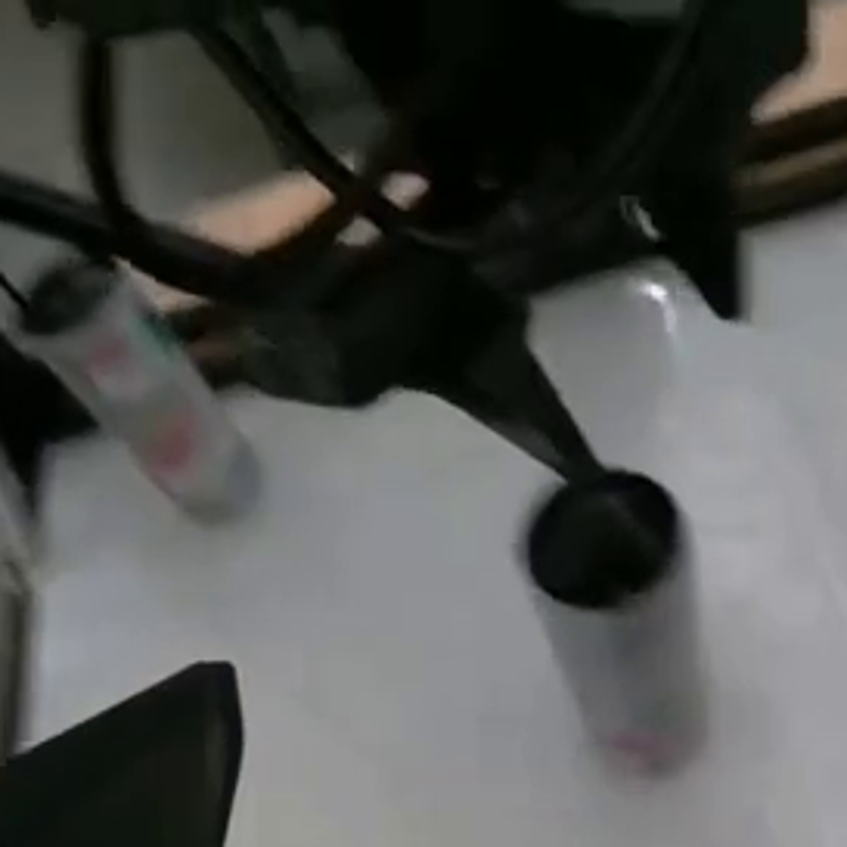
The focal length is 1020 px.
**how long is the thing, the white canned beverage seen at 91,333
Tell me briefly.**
Around 15.8 centimetres, longest side.

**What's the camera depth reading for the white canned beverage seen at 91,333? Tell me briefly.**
Looks like 45.9 centimetres.

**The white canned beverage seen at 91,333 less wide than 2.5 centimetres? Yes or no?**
No.

